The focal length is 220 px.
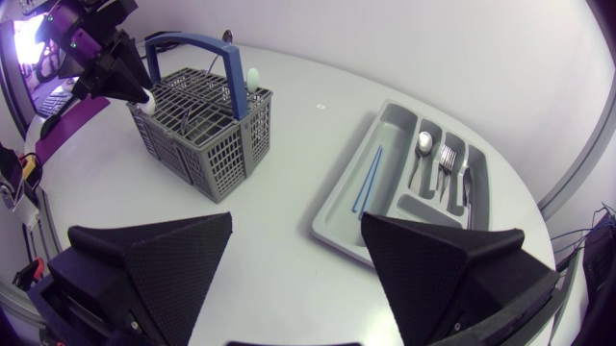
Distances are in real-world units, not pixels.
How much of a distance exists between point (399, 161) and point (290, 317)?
32.8 centimetres

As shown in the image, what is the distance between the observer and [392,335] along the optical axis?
0.192 metres

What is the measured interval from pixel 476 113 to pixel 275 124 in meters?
0.638

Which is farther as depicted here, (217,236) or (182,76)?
(182,76)

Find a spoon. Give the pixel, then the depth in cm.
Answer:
[423, 144], 41.6 cm

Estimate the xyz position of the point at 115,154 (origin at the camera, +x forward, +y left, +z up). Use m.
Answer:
(0.350, 0.399, 0.017)

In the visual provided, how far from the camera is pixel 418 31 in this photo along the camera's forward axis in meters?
0.480

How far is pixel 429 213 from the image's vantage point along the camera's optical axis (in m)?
0.288

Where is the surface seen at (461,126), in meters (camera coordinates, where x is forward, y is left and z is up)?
(0.544, -0.510, 0.113)

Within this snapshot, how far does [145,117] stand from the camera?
25.4cm

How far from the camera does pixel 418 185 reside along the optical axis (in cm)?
36.1

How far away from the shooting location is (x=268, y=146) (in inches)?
15.01

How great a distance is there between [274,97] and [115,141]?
411mm

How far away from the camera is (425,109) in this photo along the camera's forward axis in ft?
1.892

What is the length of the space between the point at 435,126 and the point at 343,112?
0.221m

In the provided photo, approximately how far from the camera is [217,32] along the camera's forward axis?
0.810 metres

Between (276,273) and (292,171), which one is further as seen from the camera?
(292,171)

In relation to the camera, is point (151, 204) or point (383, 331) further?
point (151, 204)
